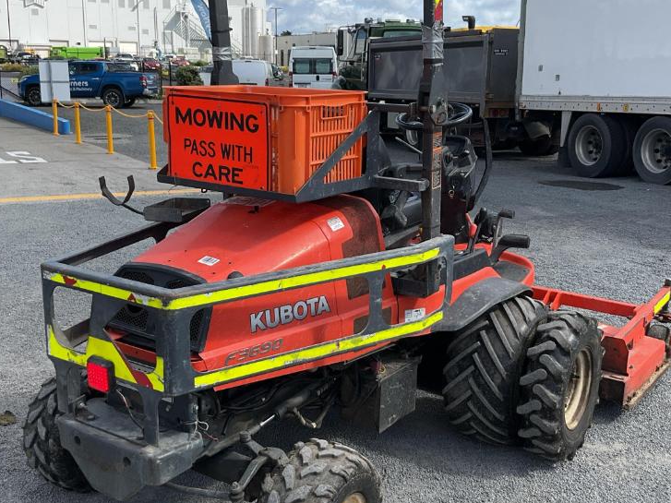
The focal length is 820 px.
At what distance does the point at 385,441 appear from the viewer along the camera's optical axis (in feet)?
14.5

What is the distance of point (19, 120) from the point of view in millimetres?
25317

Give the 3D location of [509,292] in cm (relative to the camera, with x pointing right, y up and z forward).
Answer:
(91, -21, 428)

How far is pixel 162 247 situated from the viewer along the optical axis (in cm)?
366

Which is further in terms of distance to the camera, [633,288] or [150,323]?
[633,288]

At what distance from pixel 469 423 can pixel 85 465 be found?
1930 millimetres

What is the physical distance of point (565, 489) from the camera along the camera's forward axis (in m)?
3.98

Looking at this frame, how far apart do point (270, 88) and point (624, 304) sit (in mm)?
2949

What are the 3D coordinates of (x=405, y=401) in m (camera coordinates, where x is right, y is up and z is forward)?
(0.34, -0.72, 3.97)

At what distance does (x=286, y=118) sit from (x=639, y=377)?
2.90 meters

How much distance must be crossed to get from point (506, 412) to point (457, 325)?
56cm

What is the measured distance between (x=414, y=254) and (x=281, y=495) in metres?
1.18

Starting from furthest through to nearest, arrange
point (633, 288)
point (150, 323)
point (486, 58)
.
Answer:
1. point (486, 58)
2. point (633, 288)
3. point (150, 323)

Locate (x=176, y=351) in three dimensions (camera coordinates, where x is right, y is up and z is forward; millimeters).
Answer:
(-563, -353, 2921)

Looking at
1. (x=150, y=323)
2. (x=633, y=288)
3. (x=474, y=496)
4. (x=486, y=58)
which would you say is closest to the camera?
(x=150, y=323)

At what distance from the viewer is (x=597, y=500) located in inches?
153

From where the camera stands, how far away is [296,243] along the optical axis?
138 inches

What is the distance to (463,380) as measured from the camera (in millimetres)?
4109

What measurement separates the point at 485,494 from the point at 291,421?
119cm

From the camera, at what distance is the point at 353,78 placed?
76.5 ft

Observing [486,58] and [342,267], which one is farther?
[486,58]

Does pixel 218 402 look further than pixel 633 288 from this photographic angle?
No

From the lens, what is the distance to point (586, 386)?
4.43 meters
